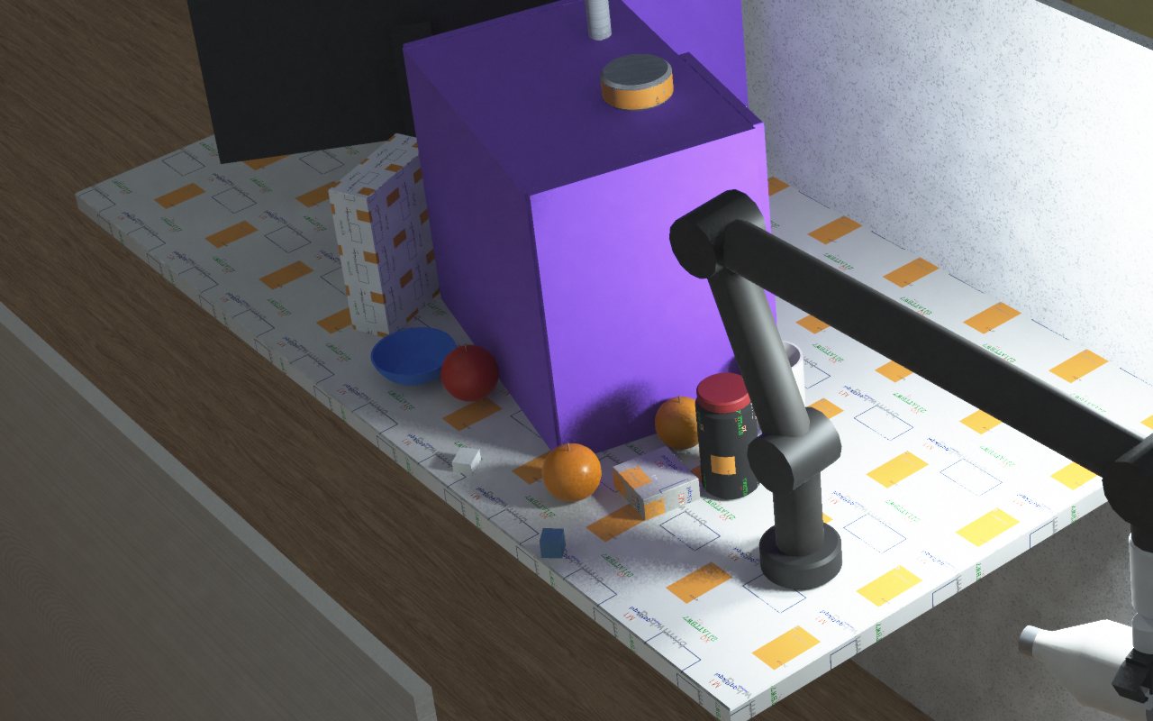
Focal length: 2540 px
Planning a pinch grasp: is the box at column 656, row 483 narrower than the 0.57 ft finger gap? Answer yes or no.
Yes
